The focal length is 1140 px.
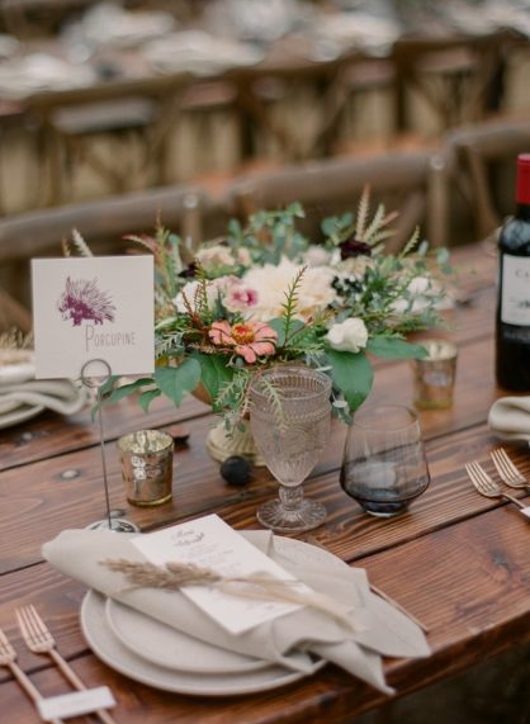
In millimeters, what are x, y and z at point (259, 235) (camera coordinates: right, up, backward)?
(-9, 197, -1768)

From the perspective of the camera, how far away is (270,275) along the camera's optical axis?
1439mm

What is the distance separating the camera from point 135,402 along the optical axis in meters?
1.71

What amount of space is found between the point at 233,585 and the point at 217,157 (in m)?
3.58

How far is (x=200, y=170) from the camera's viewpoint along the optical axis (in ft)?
15.0

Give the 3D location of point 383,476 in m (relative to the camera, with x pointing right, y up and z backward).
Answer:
(0.14, -0.13, -1.32)

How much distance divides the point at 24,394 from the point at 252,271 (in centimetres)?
40

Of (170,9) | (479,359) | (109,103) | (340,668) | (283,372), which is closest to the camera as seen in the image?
(340,668)

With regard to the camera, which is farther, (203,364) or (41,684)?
(203,364)

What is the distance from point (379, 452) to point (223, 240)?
0.48 m

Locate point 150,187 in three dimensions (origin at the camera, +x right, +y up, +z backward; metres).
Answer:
(-0.41, 0.63, -4.07)

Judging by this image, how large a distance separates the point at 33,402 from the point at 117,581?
21.5 inches

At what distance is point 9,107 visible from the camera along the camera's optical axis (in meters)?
3.92

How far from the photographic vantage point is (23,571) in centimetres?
127

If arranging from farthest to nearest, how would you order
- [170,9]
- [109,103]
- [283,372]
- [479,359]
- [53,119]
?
[170,9] → [109,103] → [53,119] → [479,359] → [283,372]

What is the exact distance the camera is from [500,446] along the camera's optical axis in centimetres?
150

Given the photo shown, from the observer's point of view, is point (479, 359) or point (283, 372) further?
point (479, 359)

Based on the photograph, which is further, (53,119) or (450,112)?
(450,112)

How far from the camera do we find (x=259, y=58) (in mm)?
4263

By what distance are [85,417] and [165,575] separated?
0.56m

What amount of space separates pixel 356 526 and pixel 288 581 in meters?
0.21

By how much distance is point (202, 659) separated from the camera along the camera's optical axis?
1.05 m

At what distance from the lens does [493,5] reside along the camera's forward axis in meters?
5.19
